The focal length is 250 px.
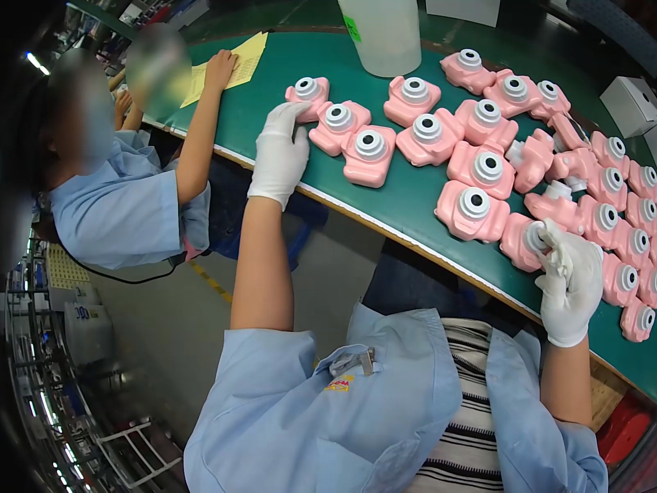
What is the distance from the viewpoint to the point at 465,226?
0.236 meters

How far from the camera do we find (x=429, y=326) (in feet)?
0.964

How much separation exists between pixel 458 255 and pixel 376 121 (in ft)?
0.677

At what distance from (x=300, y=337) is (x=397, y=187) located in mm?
222

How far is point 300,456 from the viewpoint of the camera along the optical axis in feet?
0.428

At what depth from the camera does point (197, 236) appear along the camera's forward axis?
24.06 inches

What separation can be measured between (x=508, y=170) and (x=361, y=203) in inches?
7.51

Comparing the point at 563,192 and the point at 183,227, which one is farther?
the point at 183,227

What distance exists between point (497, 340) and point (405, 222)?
20.2cm

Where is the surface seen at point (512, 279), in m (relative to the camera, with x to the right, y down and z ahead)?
(0.216, 0.037, 0.238)

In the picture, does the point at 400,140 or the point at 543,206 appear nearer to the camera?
the point at 543,206

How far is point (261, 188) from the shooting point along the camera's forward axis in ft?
1.015

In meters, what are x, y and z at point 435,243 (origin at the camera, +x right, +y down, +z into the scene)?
(0.126, -0.005, 0.280)

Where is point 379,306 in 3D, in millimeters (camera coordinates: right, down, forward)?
(96, 113, 462)

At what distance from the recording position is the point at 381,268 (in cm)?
50.0

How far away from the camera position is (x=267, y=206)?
310 millimetres

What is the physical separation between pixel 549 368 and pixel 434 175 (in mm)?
297

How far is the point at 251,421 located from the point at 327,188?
28.4 cm

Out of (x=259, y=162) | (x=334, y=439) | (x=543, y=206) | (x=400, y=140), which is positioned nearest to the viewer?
(x=334, y=439)

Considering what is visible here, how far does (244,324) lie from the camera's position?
1.033ft

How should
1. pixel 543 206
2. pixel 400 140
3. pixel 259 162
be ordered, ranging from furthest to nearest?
pixel 259 162 → pixel 400 140 → pixel 543 206

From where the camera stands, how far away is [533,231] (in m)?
0.195
